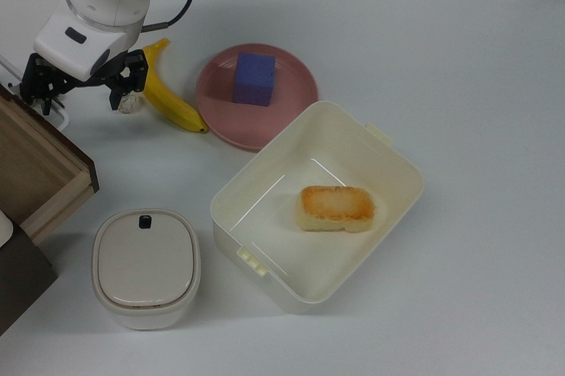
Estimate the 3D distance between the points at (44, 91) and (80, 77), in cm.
15.2
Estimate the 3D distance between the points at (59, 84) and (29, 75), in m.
0.037
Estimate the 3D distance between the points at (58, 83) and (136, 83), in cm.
10.0
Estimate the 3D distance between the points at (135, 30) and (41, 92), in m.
0.176
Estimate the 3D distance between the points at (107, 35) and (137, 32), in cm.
4.4
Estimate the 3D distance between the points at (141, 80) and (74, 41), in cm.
17.5
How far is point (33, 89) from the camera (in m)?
0.707
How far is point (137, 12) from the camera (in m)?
0.592
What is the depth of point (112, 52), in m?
0.620
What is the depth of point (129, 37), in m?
0.620
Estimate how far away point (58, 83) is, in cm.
71.9
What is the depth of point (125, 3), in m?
0.571
